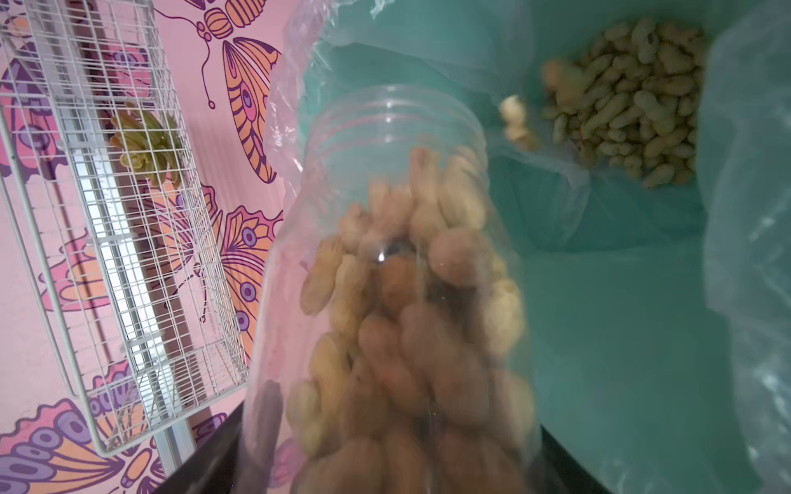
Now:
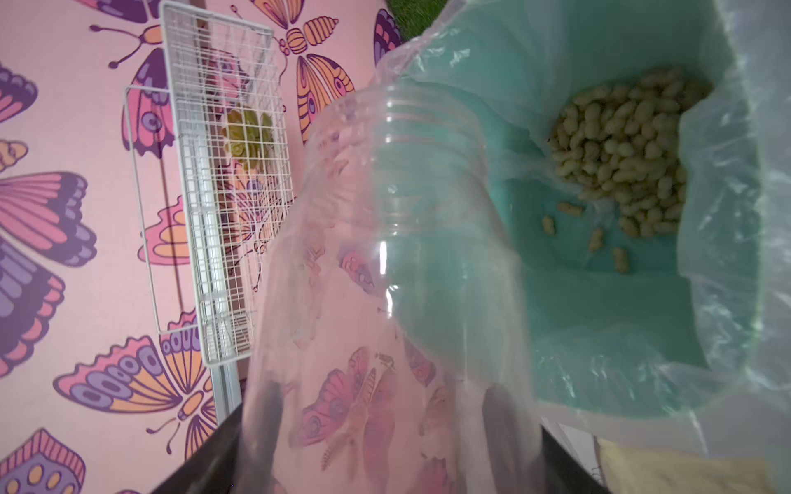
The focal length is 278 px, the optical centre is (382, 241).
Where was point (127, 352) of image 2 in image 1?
[41, 423]
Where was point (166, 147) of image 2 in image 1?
[59, 167]
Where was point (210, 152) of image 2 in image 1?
[114, 168]
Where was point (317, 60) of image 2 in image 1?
[247, 45]
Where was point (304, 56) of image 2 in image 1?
[230, 40]
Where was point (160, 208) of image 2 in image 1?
[62, 242]
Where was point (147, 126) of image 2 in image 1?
[28, 143]
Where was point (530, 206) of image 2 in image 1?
[500, 187]
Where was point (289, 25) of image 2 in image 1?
[207, 4]
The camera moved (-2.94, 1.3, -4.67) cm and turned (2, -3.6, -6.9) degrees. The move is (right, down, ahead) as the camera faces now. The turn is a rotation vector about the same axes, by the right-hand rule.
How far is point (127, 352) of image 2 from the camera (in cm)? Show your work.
Same point in image 1: (41, 423)
Lens distortion: small, but non-square pixels can throw off triangulation
Estimated depth: about 33.8 cm
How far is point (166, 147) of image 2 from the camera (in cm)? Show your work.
Same point in image 1: (59, 167)
Lens distortion: small
Without the rotation = (59, 167) rotated by (-2, 3.6, 6.9) degrees = (110, 147)
Disparity in x = 110 - 166 = -56 px
Pixels from centre = 110 - 382 = -272 px
Depth = (focal length * move right - pixels from centre * move ahead) / disparity = (278 * (-2.94) - (-272) * (-4.67)) / (-56) = (-817.32 - 1270.24) / (-56) = -2087.56 / (-56) = 37.3 cm
